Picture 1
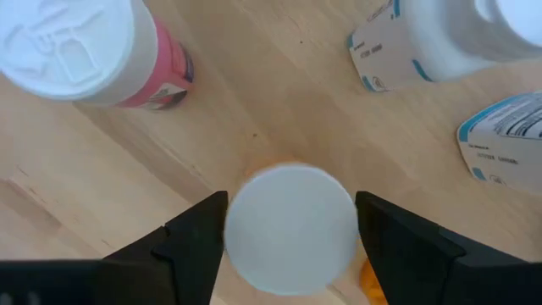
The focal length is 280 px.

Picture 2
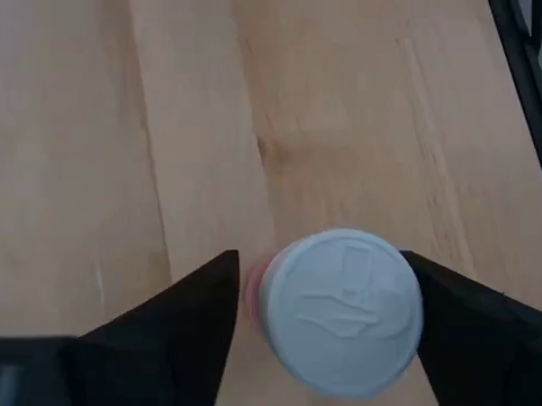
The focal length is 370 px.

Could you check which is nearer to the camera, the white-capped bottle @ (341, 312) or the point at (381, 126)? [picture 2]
white-capped bottle @ (341, 312)
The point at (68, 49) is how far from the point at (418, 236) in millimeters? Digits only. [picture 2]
187
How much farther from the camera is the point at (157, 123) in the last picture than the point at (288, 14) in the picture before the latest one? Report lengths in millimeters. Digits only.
26
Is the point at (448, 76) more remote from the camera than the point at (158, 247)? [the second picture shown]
Yes.
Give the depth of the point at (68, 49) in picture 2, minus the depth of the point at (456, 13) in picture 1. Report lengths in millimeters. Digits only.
87
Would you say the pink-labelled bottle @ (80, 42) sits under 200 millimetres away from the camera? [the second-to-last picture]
Yes.
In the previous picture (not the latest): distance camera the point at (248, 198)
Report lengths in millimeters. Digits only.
90
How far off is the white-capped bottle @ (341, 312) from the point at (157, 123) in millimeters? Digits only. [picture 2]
126
